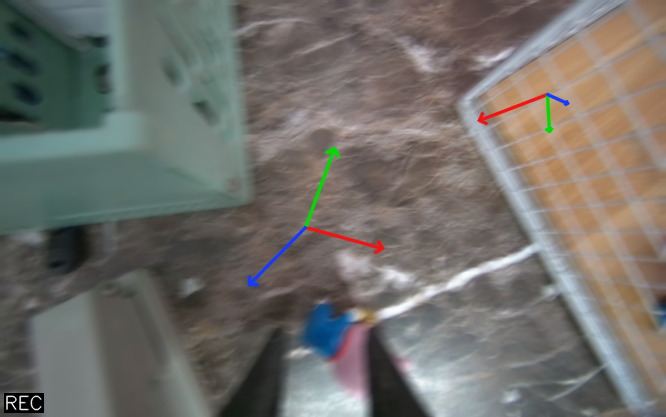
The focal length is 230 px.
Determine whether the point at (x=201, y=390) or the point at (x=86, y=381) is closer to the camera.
the point at (x=86, y=381)
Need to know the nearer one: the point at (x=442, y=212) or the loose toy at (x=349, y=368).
the loose toy at (x=349, y=368)
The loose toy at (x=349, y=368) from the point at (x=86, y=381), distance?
97mm
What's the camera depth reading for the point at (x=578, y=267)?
132mm
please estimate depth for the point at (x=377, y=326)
130mm
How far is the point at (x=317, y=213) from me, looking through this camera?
131mm
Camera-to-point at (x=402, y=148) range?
138mm
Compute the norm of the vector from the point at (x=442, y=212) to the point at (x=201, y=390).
157mm
